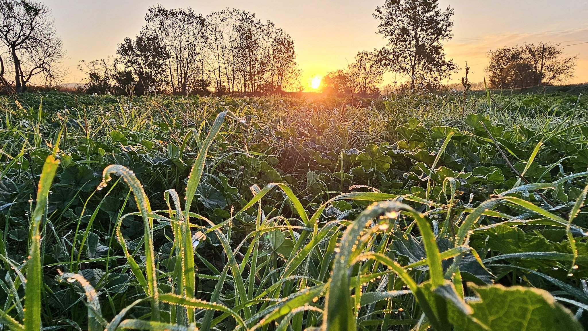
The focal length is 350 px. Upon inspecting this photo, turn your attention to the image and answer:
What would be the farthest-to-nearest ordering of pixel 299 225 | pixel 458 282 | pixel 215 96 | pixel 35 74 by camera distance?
pixel 215 96, pixel 35 74, pixel 299 225, pixel 458 282

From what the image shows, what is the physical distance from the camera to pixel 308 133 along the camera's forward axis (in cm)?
284

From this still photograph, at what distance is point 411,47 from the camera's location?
23.4m

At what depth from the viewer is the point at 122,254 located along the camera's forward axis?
127cm

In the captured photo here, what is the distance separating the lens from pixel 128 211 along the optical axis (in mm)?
1478

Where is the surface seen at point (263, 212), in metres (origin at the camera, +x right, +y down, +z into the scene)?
(-0.14, 0.21, 1.59)

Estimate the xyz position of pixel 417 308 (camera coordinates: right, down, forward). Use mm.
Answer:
(270, 311, 759)

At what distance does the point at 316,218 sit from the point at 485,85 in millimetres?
1983

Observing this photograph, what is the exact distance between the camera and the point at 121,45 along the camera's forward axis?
99.8 ft

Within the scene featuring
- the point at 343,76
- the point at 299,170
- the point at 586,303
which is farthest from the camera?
the point at 343,76

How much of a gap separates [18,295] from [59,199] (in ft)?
2.25

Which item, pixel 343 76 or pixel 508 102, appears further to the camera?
pixel 343 76

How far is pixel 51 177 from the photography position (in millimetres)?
465

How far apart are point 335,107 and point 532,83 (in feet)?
106

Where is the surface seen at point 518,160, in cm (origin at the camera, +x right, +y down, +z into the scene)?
(132, -3, 205)

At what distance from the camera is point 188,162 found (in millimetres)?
1773

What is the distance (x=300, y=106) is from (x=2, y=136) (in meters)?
4.03

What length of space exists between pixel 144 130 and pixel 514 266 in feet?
8.73

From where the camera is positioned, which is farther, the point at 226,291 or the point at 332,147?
the point at 332,147

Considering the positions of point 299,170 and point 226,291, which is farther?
point 299,170

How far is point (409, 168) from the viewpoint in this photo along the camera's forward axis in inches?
81.6

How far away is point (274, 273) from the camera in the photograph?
0.98m

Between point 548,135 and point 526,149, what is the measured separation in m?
0.14
